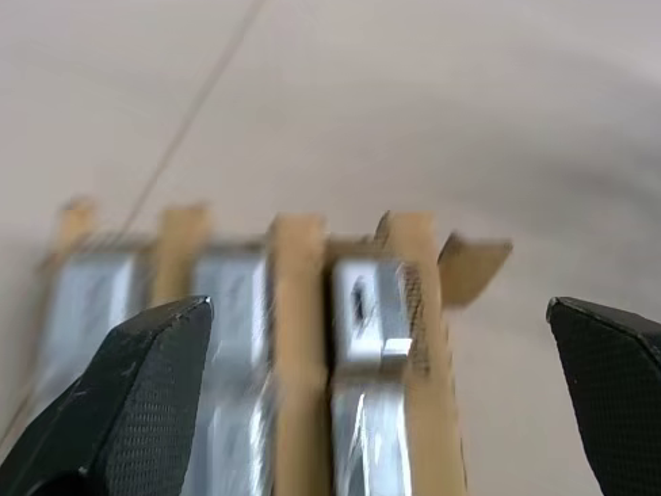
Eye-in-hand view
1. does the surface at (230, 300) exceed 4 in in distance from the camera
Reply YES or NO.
YES
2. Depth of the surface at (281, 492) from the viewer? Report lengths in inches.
about 6.3 in
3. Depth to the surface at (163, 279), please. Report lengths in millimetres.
about 188 mm
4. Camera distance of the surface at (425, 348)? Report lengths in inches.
about 7.4 in
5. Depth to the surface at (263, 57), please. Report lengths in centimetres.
about 30.7 cm
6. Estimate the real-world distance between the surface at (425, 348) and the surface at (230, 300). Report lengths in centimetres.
about 7.0 cm
